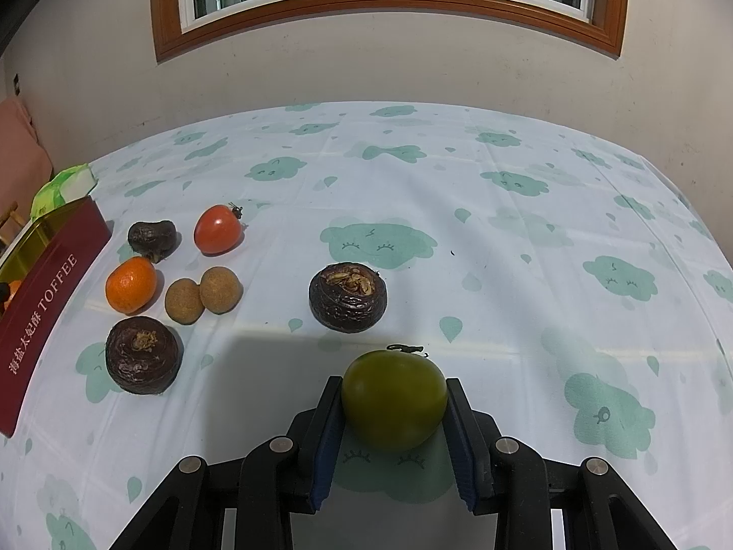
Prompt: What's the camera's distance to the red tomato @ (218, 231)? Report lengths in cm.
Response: The depth is 17.2 cm.

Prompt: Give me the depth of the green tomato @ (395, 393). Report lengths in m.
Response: Looks like 0.098 m.

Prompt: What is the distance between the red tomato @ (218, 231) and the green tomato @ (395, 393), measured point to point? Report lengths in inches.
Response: Somewhere around 6.1 in.

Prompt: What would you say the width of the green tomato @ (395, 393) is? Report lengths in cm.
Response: Somewhere near 3.6 cm.

